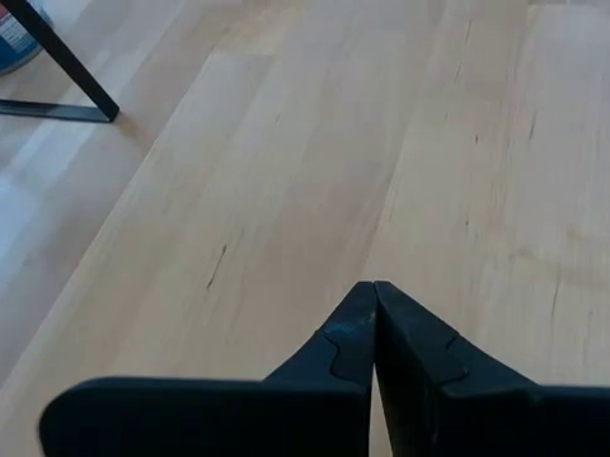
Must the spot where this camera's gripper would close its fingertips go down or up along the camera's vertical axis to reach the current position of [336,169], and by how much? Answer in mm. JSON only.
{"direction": "up", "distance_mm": 49}

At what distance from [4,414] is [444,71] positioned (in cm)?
26.5

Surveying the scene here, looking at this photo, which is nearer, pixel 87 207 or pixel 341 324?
pixel 341 324

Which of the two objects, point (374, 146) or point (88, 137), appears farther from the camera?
point (88, 137)

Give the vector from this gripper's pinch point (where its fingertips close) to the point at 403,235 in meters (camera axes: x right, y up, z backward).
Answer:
(0.027, 0.017, -0.069)

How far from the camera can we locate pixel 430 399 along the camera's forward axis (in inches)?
2.31

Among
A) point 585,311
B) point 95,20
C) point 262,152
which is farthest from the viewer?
point 95,20

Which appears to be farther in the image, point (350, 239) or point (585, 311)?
point (350, 239)

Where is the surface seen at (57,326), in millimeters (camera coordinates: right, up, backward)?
(-115, -46, -196)

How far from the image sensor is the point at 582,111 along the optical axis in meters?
0.187

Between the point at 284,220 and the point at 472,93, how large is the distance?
0.116 m

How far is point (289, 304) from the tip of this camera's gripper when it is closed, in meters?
0.070

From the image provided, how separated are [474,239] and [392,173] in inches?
1.97

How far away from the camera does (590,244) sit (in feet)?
0.511

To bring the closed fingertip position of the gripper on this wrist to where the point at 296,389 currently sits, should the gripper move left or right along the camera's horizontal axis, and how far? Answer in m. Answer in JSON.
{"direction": "left", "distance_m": 0.017}

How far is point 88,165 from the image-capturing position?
247 mm

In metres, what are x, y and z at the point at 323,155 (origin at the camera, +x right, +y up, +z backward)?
(0.010, 0.037, -0.210)

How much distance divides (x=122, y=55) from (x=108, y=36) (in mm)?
32

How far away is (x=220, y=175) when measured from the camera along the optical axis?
219mm

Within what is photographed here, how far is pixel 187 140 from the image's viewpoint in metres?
0.238

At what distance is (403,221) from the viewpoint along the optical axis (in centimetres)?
18.1

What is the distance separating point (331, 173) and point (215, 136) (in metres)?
0.075

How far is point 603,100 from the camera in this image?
0.187 m

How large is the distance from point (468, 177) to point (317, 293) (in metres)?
0.087

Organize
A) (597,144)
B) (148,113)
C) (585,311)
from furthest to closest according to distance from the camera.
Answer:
1. (148,113)
2. (597,144)
3. (585,311)

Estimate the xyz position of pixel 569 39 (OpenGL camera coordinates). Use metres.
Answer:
(0.140, 0.100, -0.209)

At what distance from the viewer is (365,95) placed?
223mm
